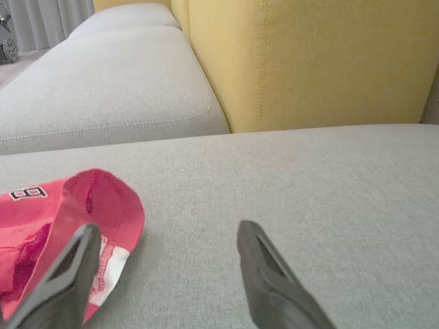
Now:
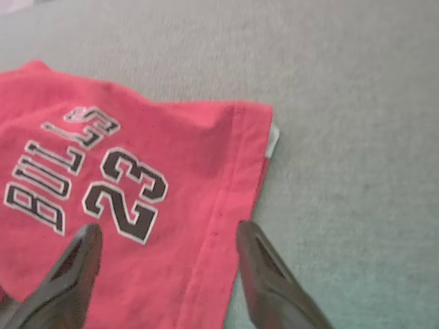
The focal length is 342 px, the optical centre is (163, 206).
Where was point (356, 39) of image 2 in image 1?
[174, 228]
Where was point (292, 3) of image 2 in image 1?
[139, 194]
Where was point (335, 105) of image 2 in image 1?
[153, 279]
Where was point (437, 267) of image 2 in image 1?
out of view
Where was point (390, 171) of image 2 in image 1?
out of view
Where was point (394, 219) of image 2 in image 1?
out of view
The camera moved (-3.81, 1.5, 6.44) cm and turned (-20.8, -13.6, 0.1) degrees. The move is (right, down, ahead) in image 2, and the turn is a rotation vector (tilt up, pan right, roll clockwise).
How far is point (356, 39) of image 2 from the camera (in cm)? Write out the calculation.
In image 1: (174, 228)
Lens distortion: small
With the camera's turn undone = (174, 228) rotated by (20.8, 13.6, -0.1) degrees = (261, 98)
Shift in x = 261 - 356 = -95 px
Pixels from centre = 261 - 163 = 98 px
Depth = (focal length · move right - pixels from centre · move ahead) / shift = (342 · (-3.81) - 98 · 6.44) / (-95) = (-1303.02 - 631.12) / (-95) = -1934.14 / (-95) = 20.4 cm
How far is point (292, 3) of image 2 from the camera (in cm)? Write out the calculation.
In image 1: (139, 194)
Lens distortion: small
With the camera's turn undone = (139, 194) rotated by (20.8, 13.6, -0.1) degrees = (223, 61)
Shift in x = 223 - 292 = -69 px
Pixels from centre = 223 - 163 = 60 px
Depth = (focal length · move right - pixels from centre · move ahead) / shift = (342 · (-3.81) - 60 · 6.44) / (-69) = (-1303.02 - 386.4) / (-69) = -1689.42 / (-69) = 24.5 cm
